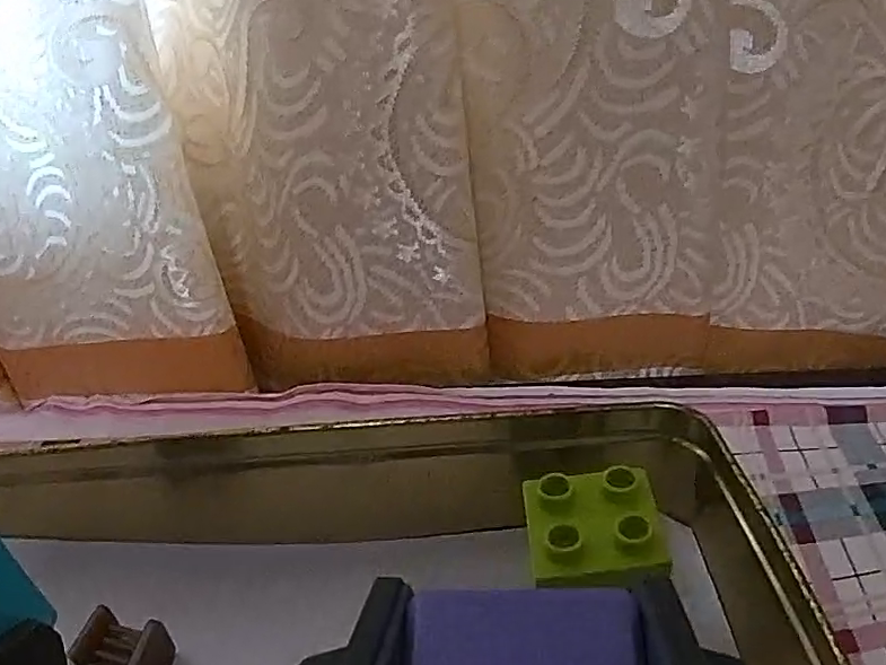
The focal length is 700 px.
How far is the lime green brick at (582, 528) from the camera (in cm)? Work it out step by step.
Actual span ≈ 3.1 cm
Edges: (527, 536), (660, 518)
Span in pixels = √((660 - 527)² + (536 - 518)²) = 134 px
Depth = focal length · actual span / span in pixels = 700 · 3.1 / 134 = 16.2 cm
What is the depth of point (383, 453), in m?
0.19
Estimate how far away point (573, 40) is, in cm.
20.6
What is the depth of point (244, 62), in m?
0.21
